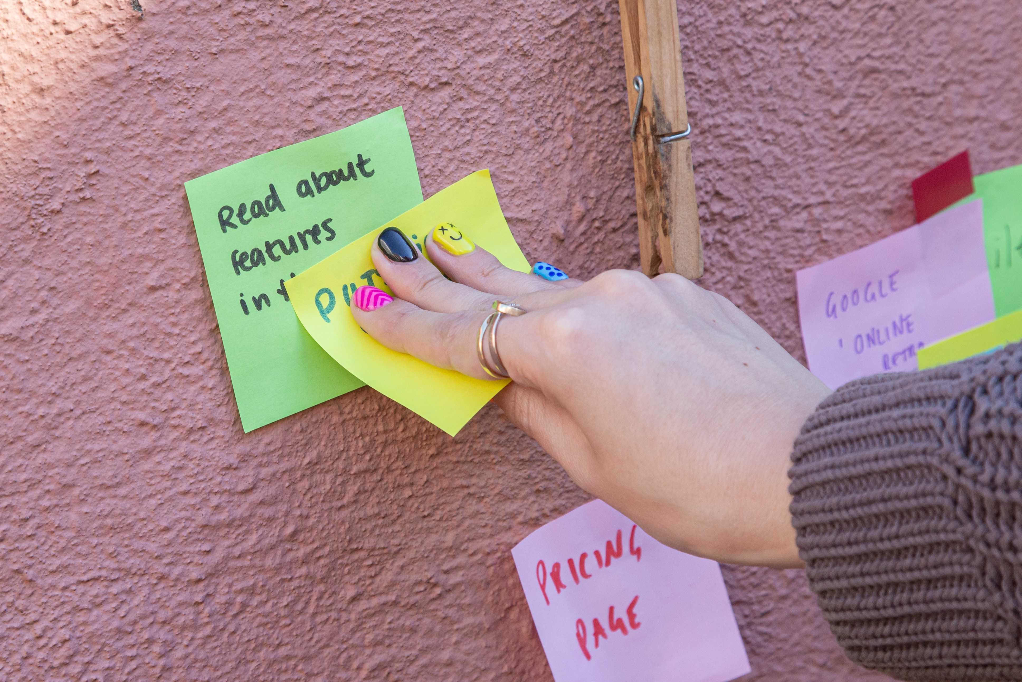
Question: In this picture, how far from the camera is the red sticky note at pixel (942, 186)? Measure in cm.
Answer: Approximately 34.8 centimetres.

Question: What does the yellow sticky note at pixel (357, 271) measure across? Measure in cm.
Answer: 6.7 centimetres or so.

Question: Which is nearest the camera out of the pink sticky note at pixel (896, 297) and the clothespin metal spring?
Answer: Pretty sure it's the clothespin metal spring.

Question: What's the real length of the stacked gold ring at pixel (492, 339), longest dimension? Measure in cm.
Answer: Approximately 1.9 centimetres.

